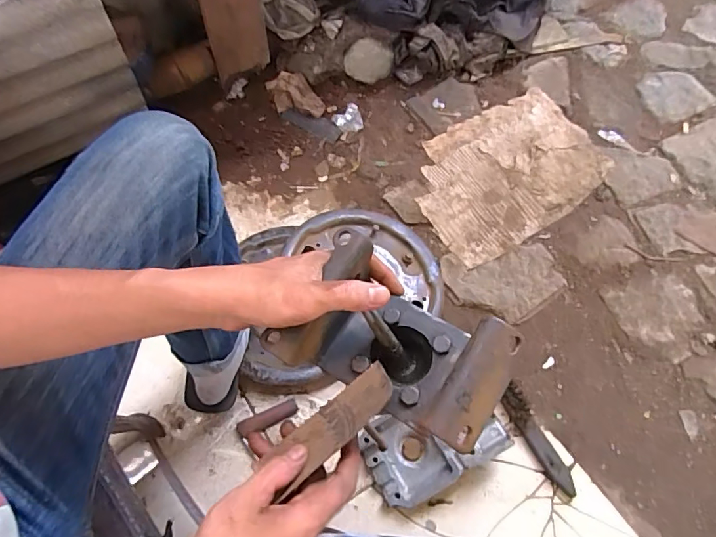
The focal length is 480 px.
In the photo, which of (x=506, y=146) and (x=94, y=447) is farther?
(x=506, y=146)

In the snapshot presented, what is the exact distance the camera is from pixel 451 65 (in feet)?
3.592

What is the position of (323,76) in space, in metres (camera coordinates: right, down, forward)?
(-0.077, -0.426, 1.055)

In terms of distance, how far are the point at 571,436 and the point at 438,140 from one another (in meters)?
0.634

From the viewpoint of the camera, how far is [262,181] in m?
1.013

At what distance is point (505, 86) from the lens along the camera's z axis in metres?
1.126

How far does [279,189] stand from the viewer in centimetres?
100.9

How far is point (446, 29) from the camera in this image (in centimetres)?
107.0

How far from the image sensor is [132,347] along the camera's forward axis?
17.38 inches

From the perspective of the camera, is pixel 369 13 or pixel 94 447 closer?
pixel 94 447

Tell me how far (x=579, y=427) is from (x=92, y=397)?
74.8 cm

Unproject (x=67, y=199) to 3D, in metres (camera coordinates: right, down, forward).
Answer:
(-0.240, -0.057, 0.384)

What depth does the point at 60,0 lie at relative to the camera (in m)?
0.585

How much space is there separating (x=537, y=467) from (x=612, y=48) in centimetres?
102.2

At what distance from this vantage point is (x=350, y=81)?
3.515ft

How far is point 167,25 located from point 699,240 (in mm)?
1161

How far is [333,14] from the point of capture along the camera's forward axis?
1.044 m

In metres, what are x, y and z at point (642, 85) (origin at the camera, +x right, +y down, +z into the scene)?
(0.670, -0.433, 1.154)

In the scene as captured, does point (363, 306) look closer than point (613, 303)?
Yes

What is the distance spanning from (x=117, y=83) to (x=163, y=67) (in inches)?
6.91

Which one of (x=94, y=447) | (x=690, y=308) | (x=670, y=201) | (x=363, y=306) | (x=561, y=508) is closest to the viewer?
(x=363, y=306)

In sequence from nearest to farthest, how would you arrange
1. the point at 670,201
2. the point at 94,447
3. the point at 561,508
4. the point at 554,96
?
the point at 94,447
the point at 561,508
the point at 670,201
the point at 554,96

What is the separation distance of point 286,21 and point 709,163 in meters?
0.966
